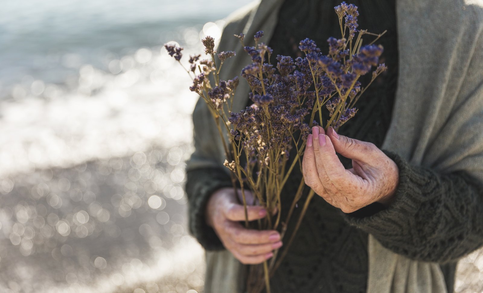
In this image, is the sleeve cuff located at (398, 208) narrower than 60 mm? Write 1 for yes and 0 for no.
0
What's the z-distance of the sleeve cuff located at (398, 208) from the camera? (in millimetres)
742
